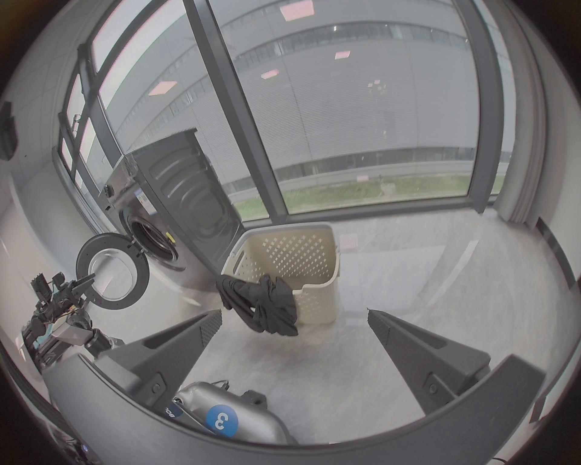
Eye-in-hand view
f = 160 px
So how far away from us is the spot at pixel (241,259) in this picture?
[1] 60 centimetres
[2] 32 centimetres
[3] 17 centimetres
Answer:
[1] 60 centimetres
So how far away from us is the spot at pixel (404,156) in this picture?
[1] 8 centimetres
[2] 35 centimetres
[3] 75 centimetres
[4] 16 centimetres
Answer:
[3] 75 centimetres
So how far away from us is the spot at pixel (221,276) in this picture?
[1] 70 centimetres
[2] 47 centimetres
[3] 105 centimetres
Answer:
[2] 47 centimetres
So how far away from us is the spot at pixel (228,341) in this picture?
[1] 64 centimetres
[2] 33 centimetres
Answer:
[1] 64 centimetres
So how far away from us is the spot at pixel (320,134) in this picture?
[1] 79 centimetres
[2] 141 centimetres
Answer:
[1] 79 centimetres
